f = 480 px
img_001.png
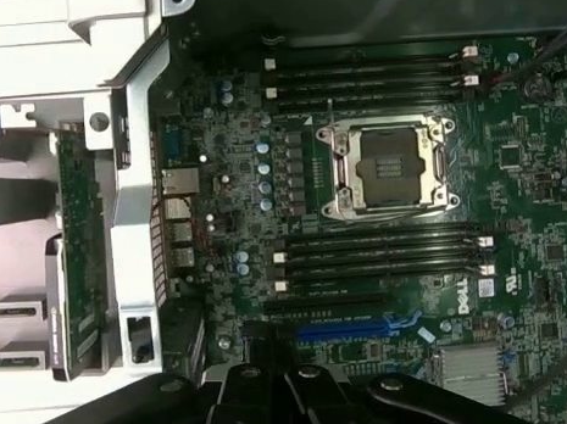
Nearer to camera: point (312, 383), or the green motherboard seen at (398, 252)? point (312, 383)
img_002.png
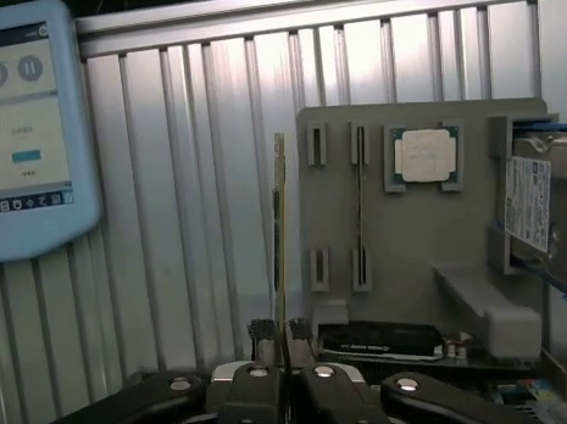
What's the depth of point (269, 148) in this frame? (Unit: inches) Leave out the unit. 17.1
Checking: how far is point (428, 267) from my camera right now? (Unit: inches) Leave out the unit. 17.1
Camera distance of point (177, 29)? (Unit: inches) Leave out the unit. 16.7
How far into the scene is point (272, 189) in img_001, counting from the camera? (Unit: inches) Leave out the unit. 13.8
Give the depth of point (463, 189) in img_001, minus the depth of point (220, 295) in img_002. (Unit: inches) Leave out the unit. -3.7
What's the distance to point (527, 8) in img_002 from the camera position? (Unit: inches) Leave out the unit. 15.9
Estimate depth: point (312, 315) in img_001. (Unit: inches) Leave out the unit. 14.2
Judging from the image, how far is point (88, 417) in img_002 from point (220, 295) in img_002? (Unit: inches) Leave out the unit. 14.7
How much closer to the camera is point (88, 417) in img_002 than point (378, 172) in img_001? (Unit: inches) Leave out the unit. 10.6
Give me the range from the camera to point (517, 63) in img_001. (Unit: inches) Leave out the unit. 14.3
